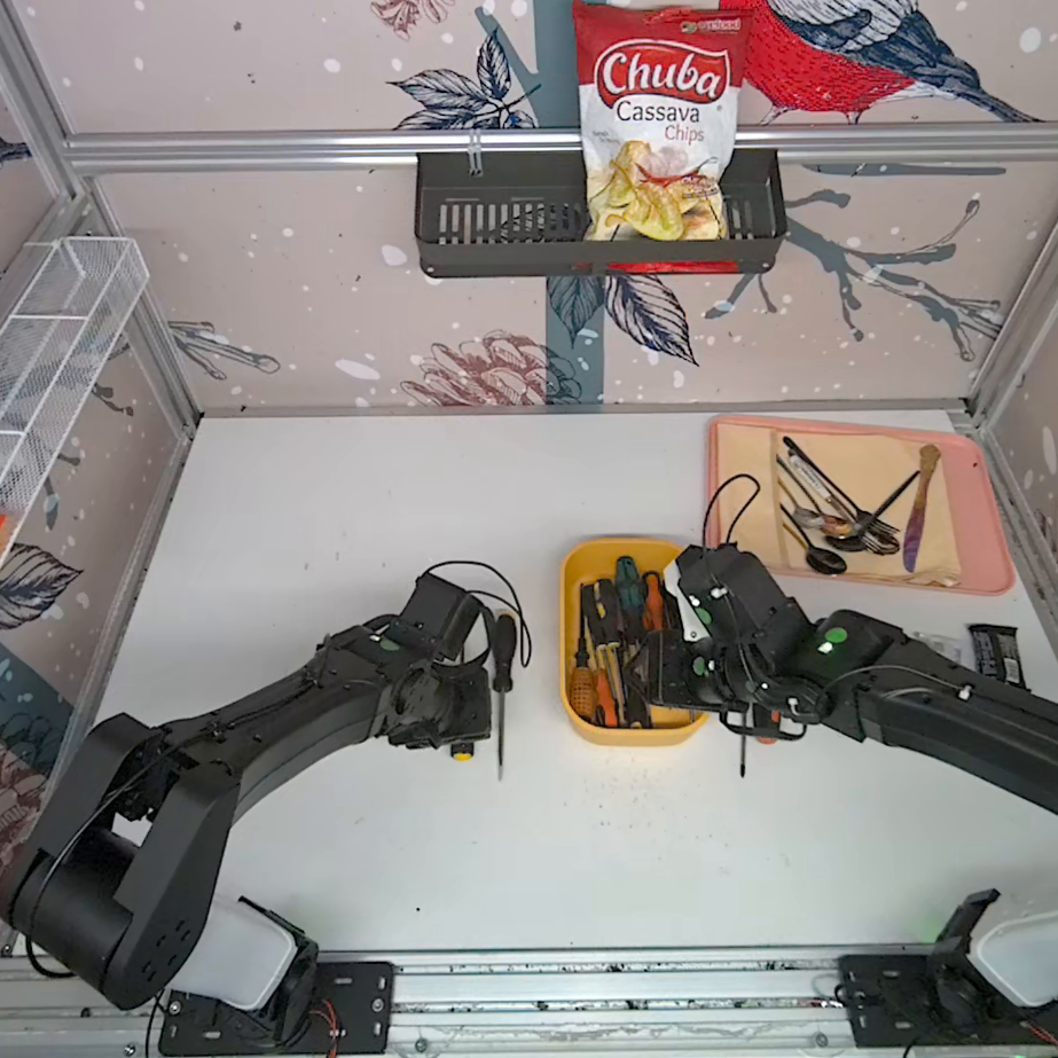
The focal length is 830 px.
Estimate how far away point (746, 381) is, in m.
1.253
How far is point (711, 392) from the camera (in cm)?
125.9
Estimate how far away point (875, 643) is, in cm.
59.9
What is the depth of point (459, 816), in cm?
86.2
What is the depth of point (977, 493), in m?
1.123
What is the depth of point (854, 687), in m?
0.560
